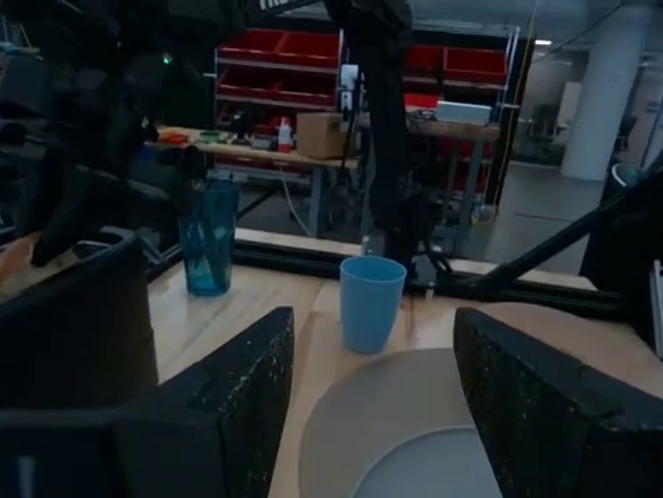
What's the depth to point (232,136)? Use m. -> 3.277 metres.
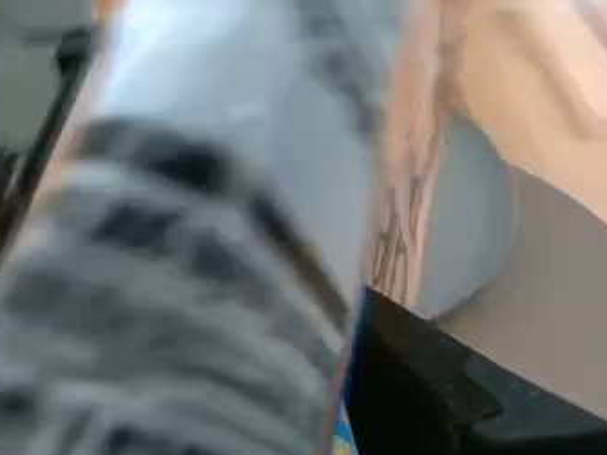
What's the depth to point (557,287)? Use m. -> 0.360 metres.
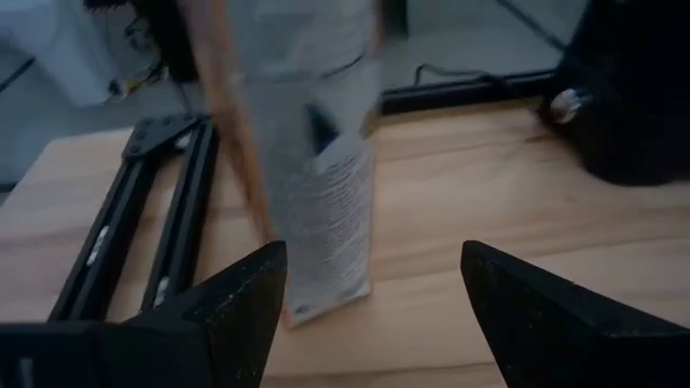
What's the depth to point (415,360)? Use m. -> 0.192 metres.
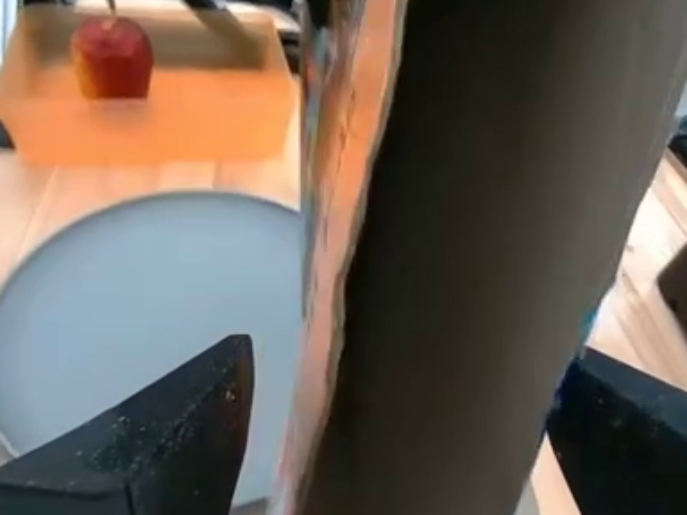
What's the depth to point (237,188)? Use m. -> 0.525 metres.
